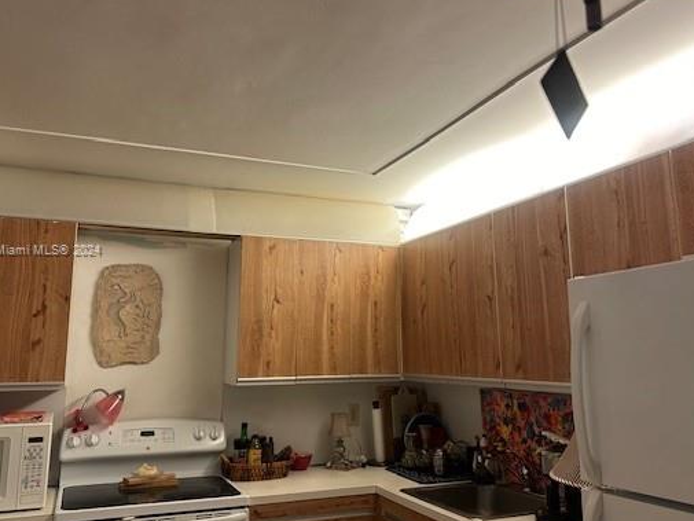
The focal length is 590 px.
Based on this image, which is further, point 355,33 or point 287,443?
point 287,443

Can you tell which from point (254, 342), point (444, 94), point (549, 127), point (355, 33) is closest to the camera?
point (355, 33)

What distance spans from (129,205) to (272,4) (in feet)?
5.84

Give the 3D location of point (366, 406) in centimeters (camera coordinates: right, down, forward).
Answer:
(12, 88, 356)

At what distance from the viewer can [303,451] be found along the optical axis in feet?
11.1

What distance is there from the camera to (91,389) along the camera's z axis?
9.90 feet

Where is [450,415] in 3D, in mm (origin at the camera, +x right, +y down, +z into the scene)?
(585, 880, 3339)

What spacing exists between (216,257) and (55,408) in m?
1.12

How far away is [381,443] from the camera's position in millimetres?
3383

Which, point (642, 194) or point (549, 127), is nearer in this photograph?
point (642, 194)

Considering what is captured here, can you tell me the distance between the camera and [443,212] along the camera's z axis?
3.35 m

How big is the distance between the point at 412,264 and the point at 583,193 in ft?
4.33

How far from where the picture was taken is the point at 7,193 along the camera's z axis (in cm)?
277

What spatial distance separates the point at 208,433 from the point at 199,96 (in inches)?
71.8

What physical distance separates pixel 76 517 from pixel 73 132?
1524 millimetres

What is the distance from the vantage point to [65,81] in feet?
6.36

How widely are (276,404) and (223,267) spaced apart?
33.2 inches

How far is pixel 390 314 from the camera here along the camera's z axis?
3.37 metres

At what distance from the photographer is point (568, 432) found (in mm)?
2522

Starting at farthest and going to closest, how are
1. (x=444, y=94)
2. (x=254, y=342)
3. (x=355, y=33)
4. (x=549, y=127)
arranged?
(x=254, y=342)
(x=549, y=127)
(x=444, y=94)
(x=355, y=33)

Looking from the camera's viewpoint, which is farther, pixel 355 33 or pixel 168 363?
pixel 168 363

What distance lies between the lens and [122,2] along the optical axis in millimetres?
1497

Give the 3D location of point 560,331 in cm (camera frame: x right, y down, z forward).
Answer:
(79, 26, 216)
